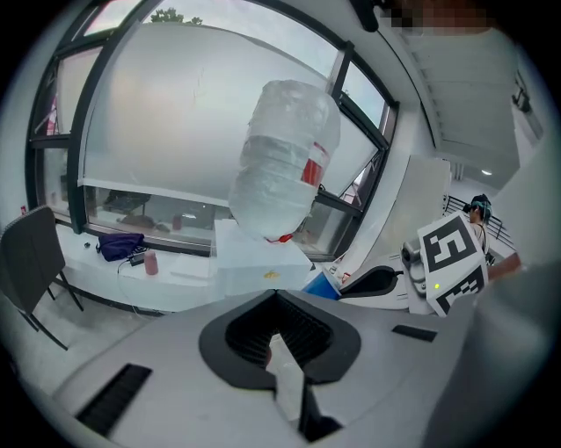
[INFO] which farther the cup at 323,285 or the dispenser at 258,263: The dispenser.
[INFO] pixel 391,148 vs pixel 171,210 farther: Pixel 391,148.
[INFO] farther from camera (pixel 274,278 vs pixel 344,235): Pixel 344,235.
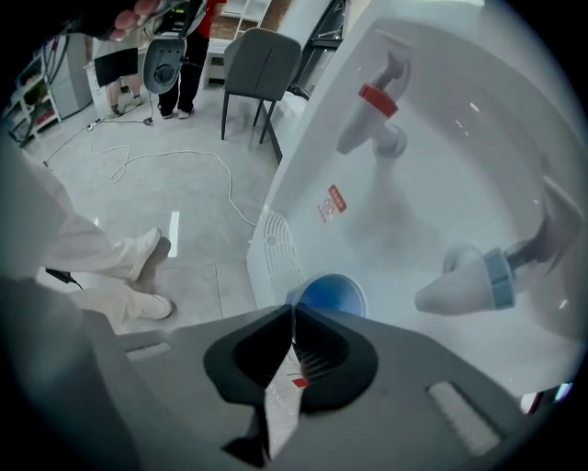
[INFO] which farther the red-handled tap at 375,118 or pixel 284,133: Pixel 284,133.
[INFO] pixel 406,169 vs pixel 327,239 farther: Pixel 327,239.
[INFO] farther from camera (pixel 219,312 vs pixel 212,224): Pixel 212,224.
